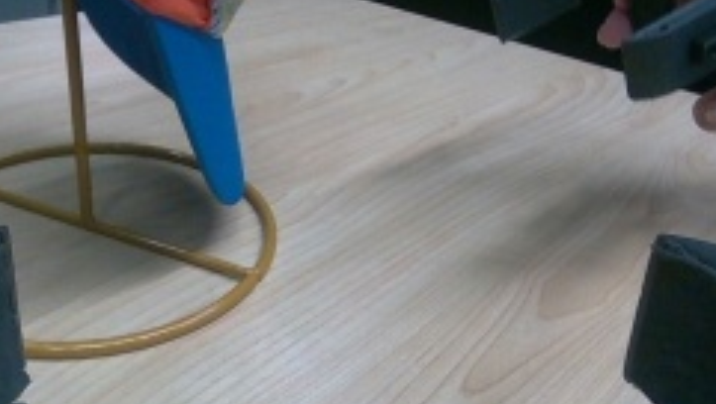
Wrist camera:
Work out how far the surface at [22, 138] is from the camera's viewpoint. Round it. Tell me briefly. Answer: Its depth is about 33 centimetres.
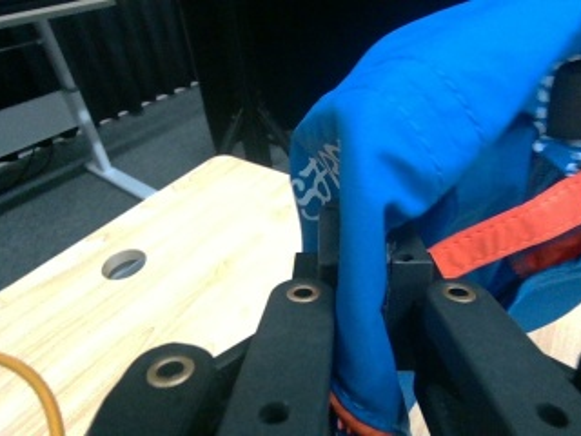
Work out how far the surface at [242, 168] is from the camera's viewpoint. Round it. Tell me briefly. Answer: Its depth is about 62 centimetres.
